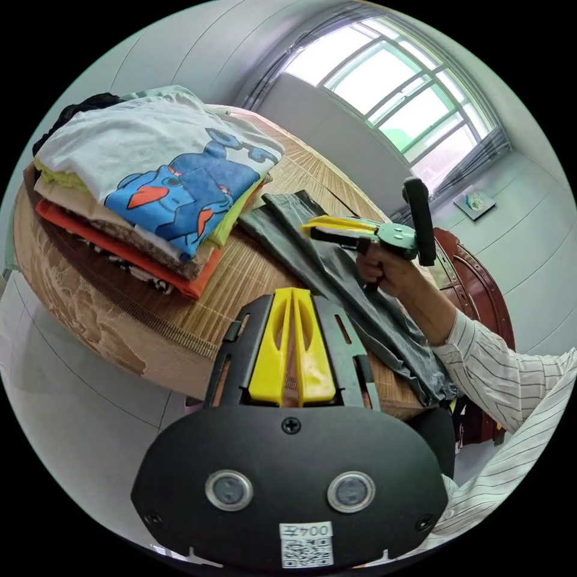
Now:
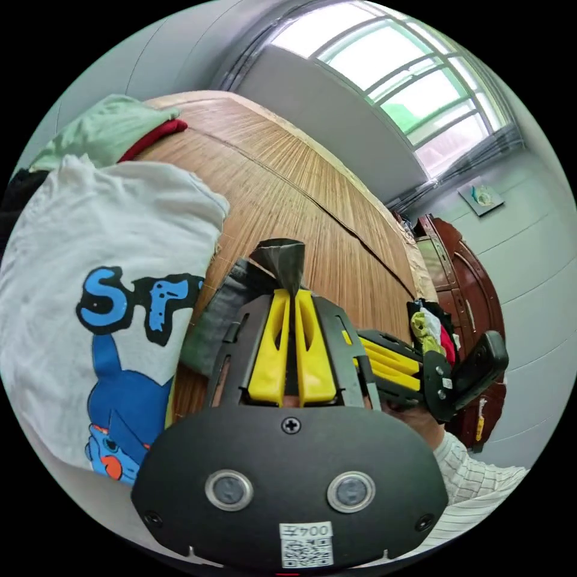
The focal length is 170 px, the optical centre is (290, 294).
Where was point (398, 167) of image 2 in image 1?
[397, 184]
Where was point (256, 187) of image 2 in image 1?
[287, 168]
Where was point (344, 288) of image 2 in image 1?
hidden
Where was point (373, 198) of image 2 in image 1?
[375, 207]
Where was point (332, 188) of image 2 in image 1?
[340, 188]
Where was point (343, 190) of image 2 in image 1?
[349, 192]
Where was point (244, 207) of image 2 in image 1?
[280, 174]
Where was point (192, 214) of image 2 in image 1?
[266, 143]
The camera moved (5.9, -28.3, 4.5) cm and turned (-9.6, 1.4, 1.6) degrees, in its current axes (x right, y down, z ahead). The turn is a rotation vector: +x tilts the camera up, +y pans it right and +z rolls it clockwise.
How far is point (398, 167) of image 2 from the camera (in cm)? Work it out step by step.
In image 1: (397, 184)
Lens distortion: too large to triangulate
Depth by eye ≈ 156.2 cm
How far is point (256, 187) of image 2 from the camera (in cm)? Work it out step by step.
In image 1: (287, 168)
Lens distortion: too large to triangulate
Depth by eye ≈ 44.8 cm
